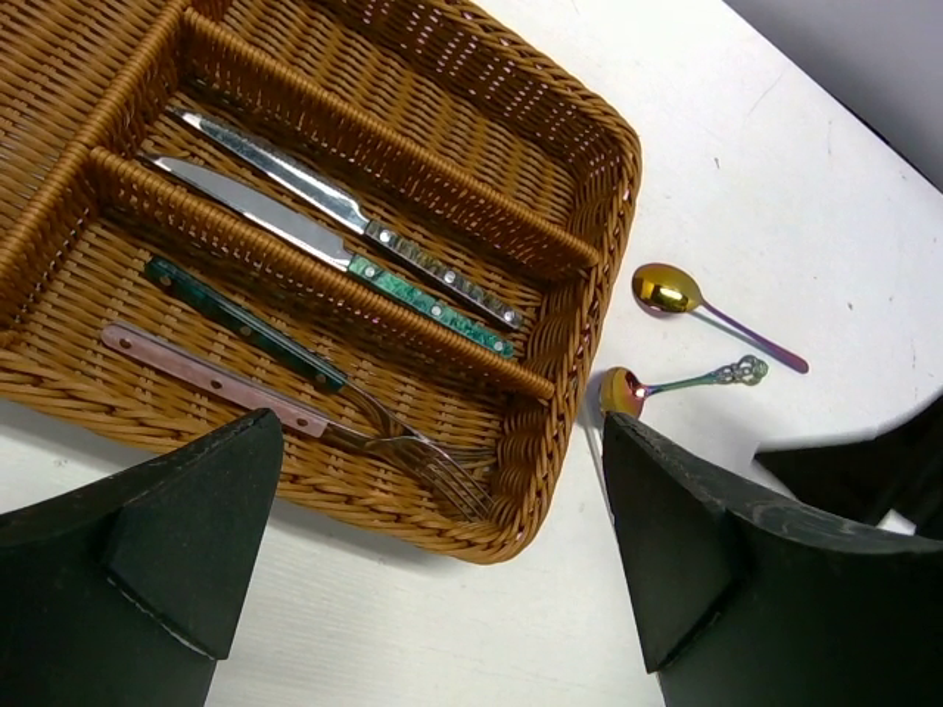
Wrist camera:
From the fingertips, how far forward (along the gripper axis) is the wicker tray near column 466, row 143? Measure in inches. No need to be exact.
Roughly 11 in
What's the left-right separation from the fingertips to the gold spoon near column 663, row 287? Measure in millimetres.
158 mm to the right
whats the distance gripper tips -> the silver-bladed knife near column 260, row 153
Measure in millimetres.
Roughly 244 mm
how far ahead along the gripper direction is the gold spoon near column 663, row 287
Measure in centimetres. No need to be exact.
Roughly 24 cm
